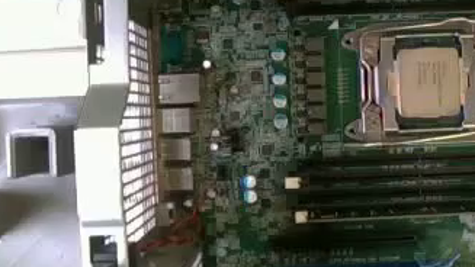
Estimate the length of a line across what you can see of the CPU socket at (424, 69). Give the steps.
True size ≈ 7.3 cm
Opposite edges: (423, 23), (427, 141)
Apparent size = √((427 - 423)² + (141 - 23)²) = 118 px
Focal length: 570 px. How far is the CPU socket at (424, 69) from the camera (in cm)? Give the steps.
Distance from the camera = focal length × true size / apparent size = 570 × 7.3 / 118 = 35.3 cm
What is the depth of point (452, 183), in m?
0.355
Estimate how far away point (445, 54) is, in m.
0.350
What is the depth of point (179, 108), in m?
0.332
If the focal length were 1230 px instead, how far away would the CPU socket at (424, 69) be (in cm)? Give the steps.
Distance from the camera = focal length × true size / apparent size = 1230 × 7.3 / 118 = 76.1 cm
